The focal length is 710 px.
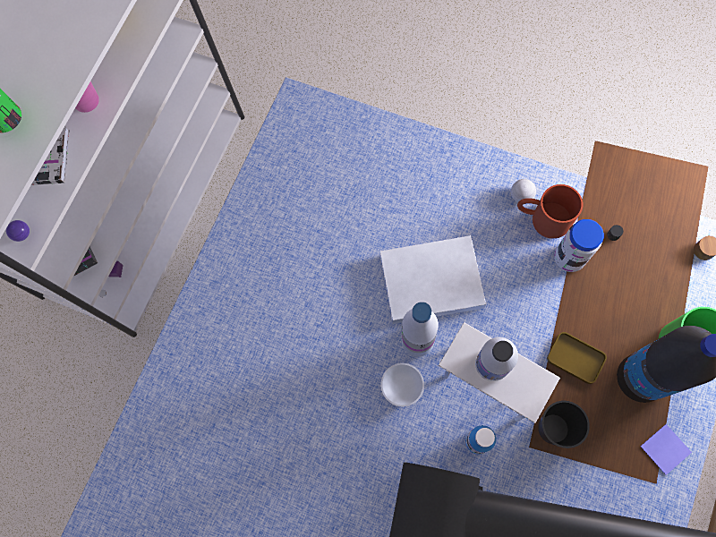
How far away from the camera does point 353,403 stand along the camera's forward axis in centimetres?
128.7

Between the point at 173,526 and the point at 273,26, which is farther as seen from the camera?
the point at 273,26

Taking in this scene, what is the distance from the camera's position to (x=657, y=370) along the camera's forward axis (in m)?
1.086

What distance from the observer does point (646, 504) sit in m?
1.210

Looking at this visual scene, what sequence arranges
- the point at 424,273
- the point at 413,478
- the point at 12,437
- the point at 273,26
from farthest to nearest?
the point at 273,26 → the point at 12,437 → the point at 424,273 → the point at 413,478

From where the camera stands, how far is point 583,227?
1221 millimetres

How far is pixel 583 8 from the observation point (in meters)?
2.203

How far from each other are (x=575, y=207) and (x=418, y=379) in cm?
43.4

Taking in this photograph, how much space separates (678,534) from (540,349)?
0.519 meters

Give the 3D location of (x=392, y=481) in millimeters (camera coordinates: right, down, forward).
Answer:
(60, 373, 1243)

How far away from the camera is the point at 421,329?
3.748 ft

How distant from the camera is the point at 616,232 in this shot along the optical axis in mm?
1329

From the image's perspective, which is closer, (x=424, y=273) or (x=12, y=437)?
(x=424, y=273)

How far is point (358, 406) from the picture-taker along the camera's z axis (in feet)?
4.213

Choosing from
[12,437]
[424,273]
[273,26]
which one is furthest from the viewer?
[273,26]

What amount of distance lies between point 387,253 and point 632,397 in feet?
1.659

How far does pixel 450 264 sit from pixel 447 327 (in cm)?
11.7

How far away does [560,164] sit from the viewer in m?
2.053

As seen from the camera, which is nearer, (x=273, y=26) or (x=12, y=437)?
(x=12, y=437)

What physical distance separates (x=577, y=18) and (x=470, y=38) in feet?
1.111

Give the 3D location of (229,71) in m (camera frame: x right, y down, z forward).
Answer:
(-0.399, -0.614, 2.205)

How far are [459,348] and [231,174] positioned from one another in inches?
44.76

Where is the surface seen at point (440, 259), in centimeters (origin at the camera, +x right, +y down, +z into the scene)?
(15.5, -1.8, 132.7)
